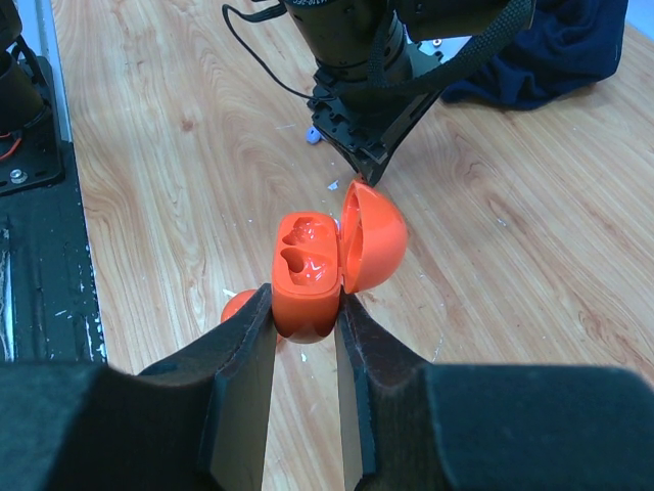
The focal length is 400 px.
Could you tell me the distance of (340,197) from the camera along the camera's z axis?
0.377 metres

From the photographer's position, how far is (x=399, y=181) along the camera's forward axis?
0.389 meters

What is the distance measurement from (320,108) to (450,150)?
16.8 cm

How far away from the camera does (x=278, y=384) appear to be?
0.954ft

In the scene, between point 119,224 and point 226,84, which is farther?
point 226,84

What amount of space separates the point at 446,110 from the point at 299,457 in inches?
14.61

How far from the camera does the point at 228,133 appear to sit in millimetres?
418

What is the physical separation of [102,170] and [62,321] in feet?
0.512

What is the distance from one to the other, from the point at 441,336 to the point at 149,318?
23.1cm

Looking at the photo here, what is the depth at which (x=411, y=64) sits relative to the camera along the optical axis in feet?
0.892

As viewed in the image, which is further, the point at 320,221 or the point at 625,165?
the point at 625,165

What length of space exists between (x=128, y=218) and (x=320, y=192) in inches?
7.02

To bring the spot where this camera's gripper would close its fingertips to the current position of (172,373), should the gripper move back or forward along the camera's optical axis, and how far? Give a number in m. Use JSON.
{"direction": "back", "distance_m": 0.080}

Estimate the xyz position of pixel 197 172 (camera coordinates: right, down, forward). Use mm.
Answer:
(-124, -69, 391)

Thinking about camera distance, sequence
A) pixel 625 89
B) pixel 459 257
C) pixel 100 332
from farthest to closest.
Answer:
1. pixel 625 89
2. pixel 459 257
3. pixel 100 332

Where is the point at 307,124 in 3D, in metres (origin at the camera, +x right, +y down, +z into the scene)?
(-0.018, -0.127, 0.426)

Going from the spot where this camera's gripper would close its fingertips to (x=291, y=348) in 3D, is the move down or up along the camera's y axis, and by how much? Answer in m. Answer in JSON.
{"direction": "down", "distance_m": 0.061}

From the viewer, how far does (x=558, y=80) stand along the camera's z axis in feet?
1.388

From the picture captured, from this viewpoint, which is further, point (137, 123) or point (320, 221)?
point (137, 123)

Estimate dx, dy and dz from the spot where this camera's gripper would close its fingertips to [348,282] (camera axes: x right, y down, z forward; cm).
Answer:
(1.4, -0.8, -3.6)

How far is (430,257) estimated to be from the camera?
34.6 centimetres

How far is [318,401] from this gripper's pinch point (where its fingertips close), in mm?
166

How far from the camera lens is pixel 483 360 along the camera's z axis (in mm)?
302

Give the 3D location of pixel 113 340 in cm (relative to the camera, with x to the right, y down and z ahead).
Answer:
(-16.2, 7.5, 30.5)

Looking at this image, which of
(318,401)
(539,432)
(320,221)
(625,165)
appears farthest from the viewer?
(625,165)

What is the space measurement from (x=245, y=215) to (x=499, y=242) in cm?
23.0

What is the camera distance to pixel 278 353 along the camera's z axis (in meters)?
0.302
